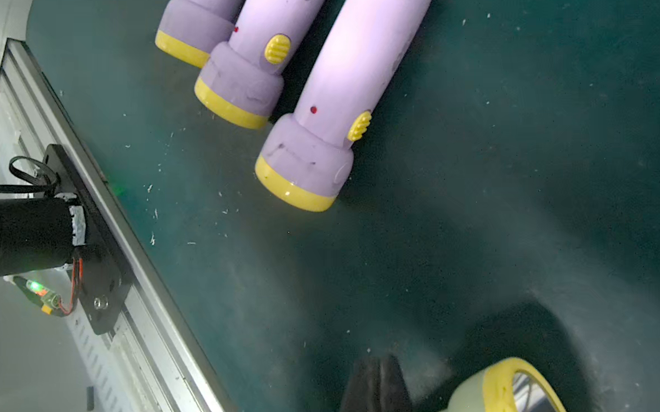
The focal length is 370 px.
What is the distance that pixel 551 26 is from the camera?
14.8 centimetres

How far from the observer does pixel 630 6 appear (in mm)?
131

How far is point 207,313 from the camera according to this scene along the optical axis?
0.30 m

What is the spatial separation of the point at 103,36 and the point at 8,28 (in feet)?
0.75

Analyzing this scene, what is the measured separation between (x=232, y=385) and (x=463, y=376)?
17.0cm

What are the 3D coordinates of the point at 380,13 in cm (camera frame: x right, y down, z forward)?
(2.4, -8.4, 16.5)

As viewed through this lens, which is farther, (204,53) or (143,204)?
(143,204)

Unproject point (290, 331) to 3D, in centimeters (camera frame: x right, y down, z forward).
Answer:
(-2.2, 7.2, 24.8)

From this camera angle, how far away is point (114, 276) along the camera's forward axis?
0.35 meters

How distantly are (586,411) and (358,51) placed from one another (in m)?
0.17

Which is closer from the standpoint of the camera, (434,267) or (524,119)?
(524,119)

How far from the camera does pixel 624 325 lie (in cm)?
14.0

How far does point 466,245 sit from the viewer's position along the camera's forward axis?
17.7cm

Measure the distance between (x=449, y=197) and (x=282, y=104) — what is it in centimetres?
12.5

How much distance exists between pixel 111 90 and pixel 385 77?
31.3 centimetres

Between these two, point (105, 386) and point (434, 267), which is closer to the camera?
point (434, 267)

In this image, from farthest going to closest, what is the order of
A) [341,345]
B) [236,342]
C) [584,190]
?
[236,342] → [341,345] → [584,190]

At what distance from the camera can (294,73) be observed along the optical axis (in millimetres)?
239

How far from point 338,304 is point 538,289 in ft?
0.36

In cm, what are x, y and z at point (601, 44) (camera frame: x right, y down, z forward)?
(11.2, -6.2, 13.7)

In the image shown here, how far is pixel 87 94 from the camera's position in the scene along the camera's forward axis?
0.41m

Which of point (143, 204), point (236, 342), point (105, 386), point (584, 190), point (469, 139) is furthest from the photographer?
point (105, 386)

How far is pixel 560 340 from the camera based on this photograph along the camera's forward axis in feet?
0.51
